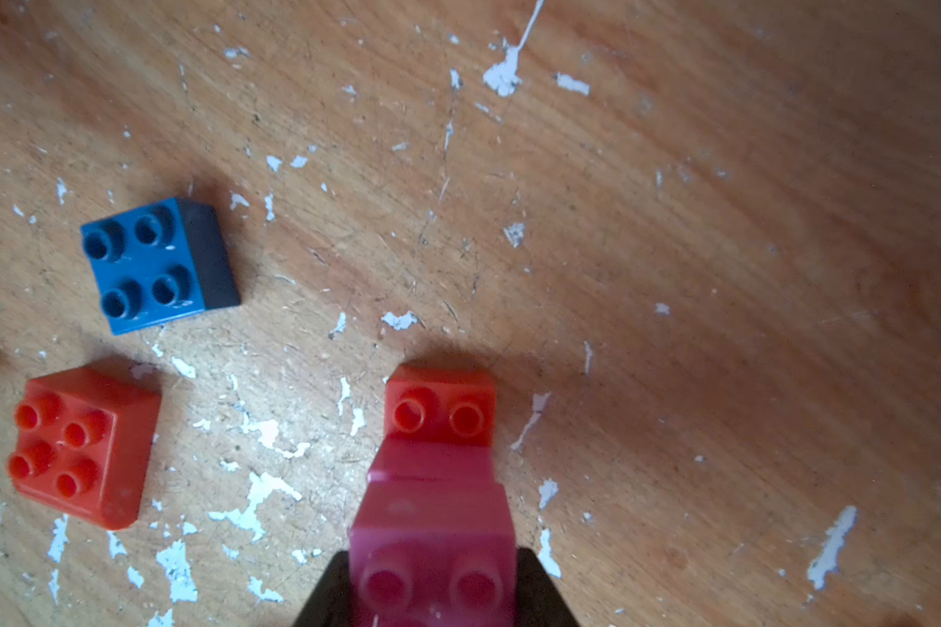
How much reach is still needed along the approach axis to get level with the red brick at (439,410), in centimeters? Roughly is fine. 3
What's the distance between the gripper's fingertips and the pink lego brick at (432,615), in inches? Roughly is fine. 1
